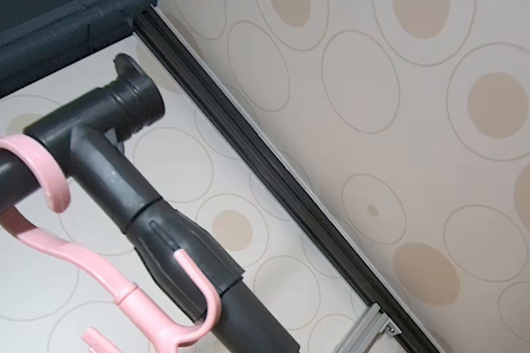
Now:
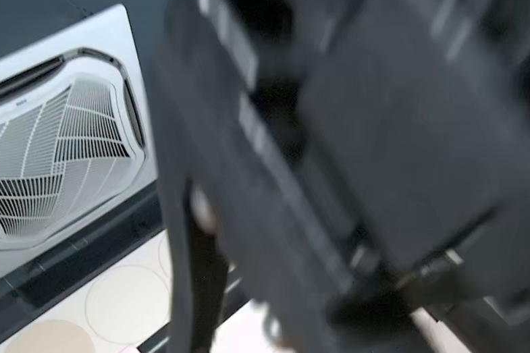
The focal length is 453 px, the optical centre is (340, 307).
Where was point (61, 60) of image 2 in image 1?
out of view
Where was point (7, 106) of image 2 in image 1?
out of view
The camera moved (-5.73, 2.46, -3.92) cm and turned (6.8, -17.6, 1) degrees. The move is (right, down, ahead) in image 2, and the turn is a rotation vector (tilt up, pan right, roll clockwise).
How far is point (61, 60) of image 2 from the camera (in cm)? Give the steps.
Match in image 1: out of view, so can't triangulate
Depth ≈ 162.2 cm
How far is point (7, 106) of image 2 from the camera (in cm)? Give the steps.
Match in image 1: out of view, so can't triangulate
Depth ≈ 156.2 cm
